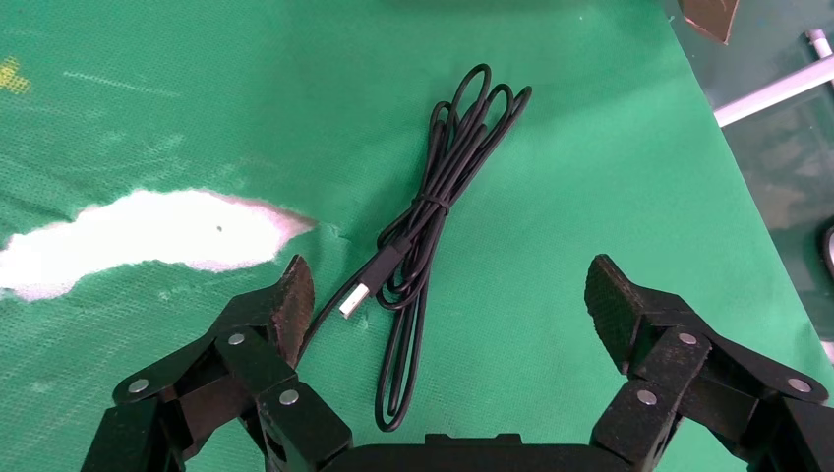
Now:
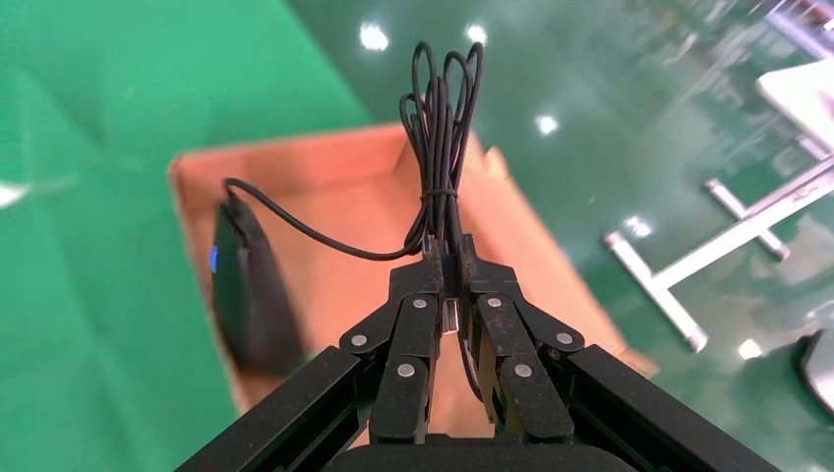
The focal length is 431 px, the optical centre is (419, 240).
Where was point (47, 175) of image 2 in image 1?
out of view
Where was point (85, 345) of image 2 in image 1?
out of view
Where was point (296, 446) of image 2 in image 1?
on the gripper
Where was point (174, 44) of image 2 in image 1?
out of view
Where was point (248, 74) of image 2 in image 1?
out of view
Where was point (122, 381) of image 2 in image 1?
out of view
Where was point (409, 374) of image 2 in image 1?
on the gripper
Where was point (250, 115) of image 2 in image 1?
out of view
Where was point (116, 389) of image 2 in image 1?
out of view
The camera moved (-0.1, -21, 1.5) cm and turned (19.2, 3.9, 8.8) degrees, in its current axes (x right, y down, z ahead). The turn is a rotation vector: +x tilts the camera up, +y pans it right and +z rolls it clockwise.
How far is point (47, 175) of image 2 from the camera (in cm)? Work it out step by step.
In image 1: out of view, so can't triangulate
Estimated depth ≈ 30.0 cm
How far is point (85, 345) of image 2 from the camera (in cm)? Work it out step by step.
In image 1: out of view, so can't triangulate
Estimated depth ≈ 25.5 cm
